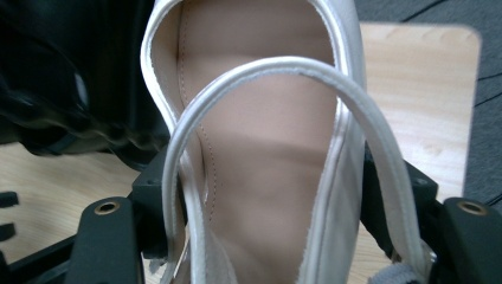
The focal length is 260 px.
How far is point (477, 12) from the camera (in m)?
0.922
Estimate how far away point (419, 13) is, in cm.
97.2
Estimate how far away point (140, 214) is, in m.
0.070
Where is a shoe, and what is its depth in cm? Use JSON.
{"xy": [266, 168], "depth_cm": 9.7}
